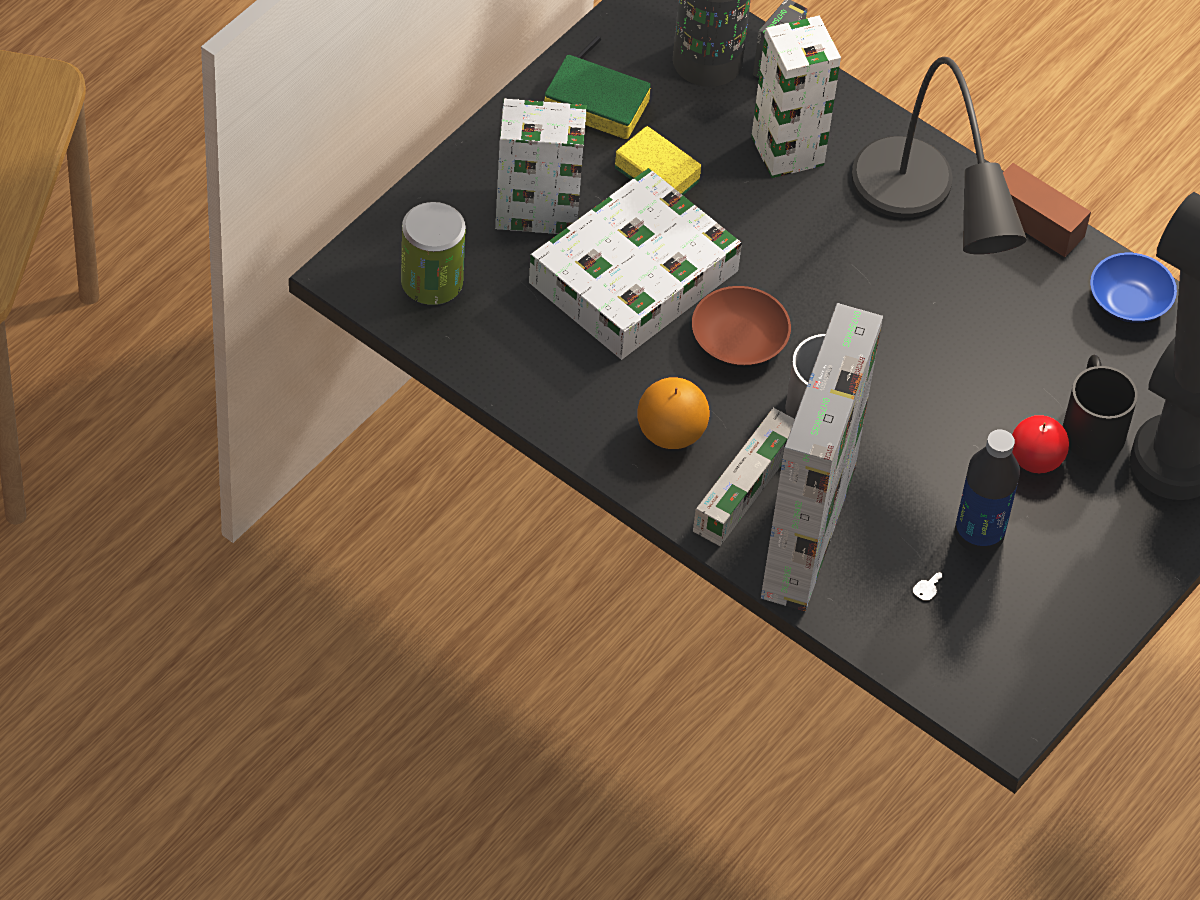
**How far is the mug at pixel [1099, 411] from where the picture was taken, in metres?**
About 4.60 m

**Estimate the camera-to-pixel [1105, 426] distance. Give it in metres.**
About 4.51 m

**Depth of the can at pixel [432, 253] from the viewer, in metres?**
About 4.56 m

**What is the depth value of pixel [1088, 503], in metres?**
About 4.53 m

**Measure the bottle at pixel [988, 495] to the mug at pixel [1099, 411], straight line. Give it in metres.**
About 0.28 m

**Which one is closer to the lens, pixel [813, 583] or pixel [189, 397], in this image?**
Pixel [813, 583]

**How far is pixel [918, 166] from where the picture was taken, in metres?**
About 4.79 m

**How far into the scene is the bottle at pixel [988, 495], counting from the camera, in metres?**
About 4.39 m

